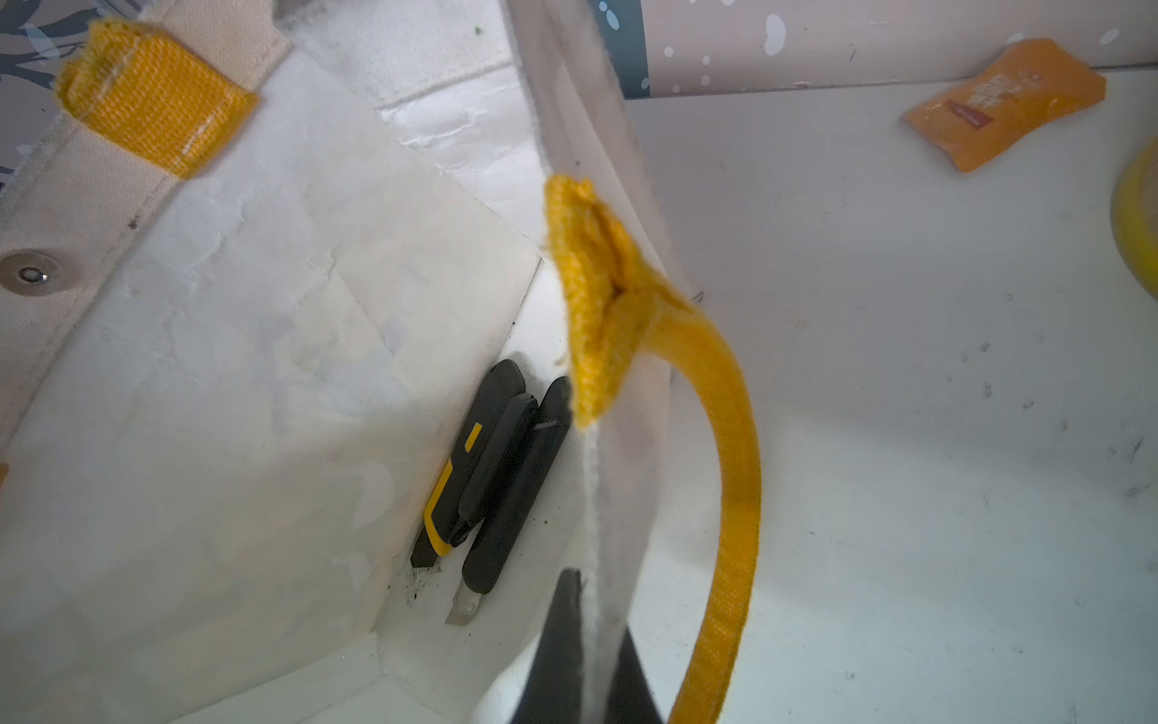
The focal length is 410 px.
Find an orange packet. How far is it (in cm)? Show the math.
Pixel: (1002, 101)
Edges: (987, 67), (1025, 136)
Apparent span = √((1025 - 987)² + (136 - 67)²) = 79 px
Physical span ≈ 5.6 cm
Distance from the camera = focal length × physical span / apparent span = 410 × 5.6 / 79 = 29.1 cm
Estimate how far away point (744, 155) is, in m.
0.334
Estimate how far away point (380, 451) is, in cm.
25.8
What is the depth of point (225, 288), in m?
0.169
